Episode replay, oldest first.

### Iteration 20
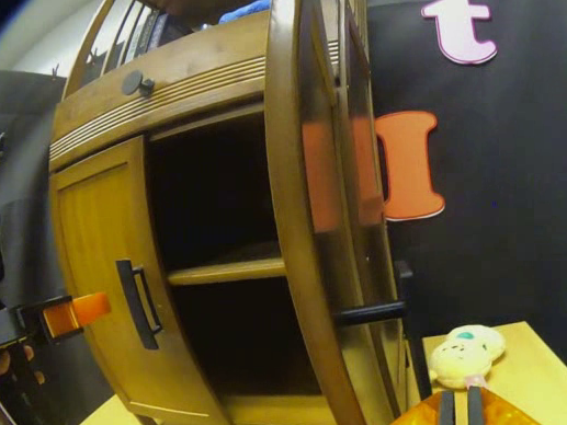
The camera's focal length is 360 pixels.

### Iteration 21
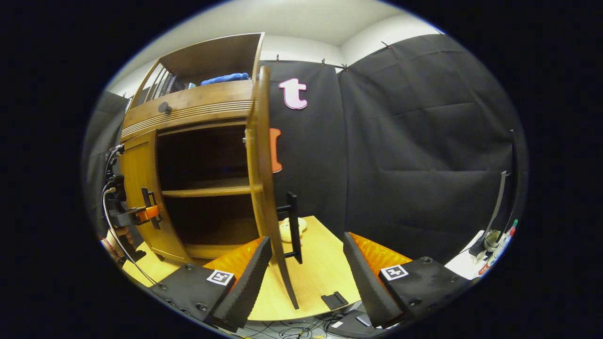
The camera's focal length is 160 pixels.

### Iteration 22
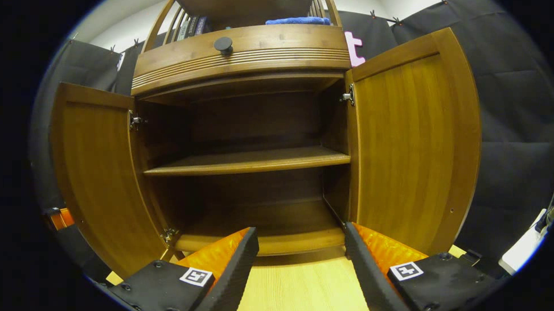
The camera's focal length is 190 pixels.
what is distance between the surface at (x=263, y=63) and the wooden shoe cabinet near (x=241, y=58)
About 5.4 cm apart.
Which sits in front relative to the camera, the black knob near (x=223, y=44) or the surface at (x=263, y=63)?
That's the black knob near (x=223, y=44).
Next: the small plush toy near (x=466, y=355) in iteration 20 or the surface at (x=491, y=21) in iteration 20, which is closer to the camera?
The small plush toy near (x=466, y=355) in iteration 20, by the look of it.
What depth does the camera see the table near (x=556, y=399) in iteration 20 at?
41.5 cm.
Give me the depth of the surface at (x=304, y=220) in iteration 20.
The camera is 12.5 cm from the surface at (x=304, y=220) in iteration 20.
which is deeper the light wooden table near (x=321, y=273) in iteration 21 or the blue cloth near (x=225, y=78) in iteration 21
The light wooden table is further.
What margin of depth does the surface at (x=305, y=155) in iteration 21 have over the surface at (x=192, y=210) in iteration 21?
34.5 cm behind.
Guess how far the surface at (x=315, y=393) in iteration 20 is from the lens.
The depth is 56.9 cm.
